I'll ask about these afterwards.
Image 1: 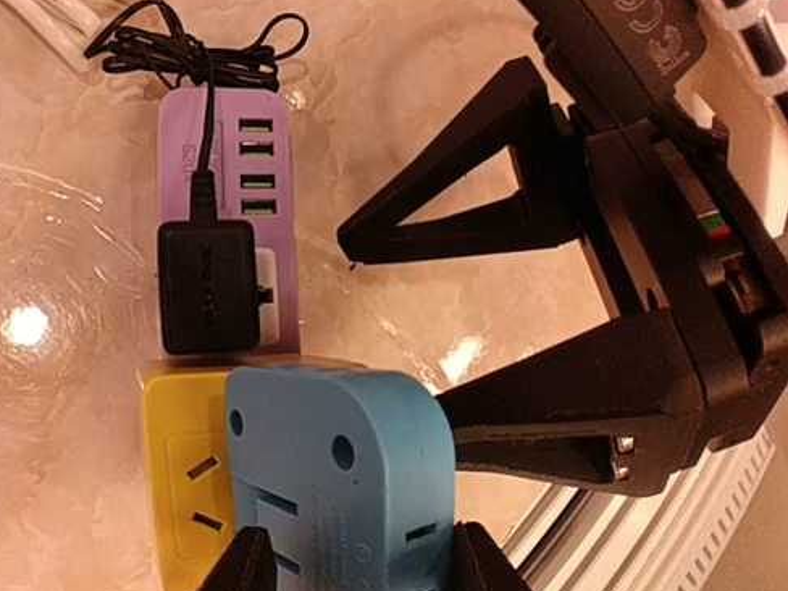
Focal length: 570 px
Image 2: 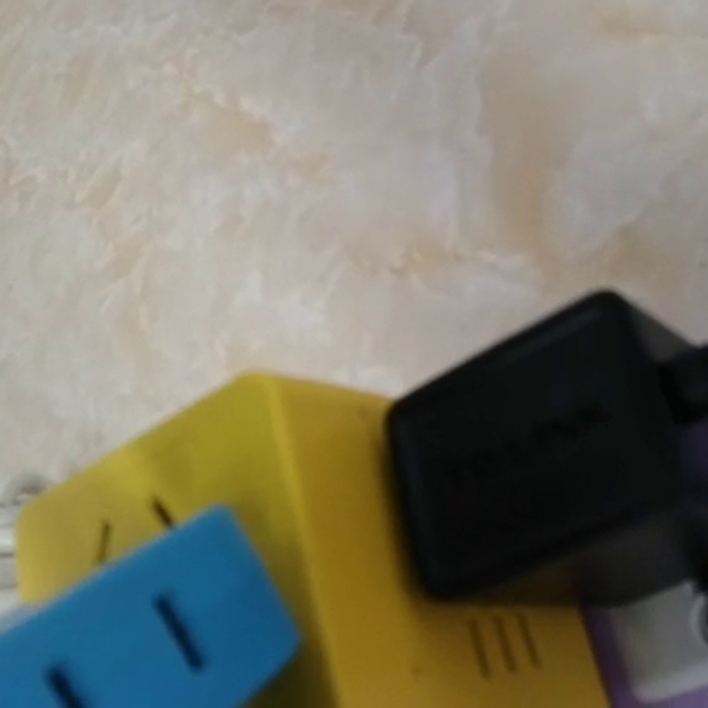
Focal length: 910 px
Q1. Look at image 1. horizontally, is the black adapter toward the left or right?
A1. Left.

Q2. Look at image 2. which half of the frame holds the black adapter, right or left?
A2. Right.

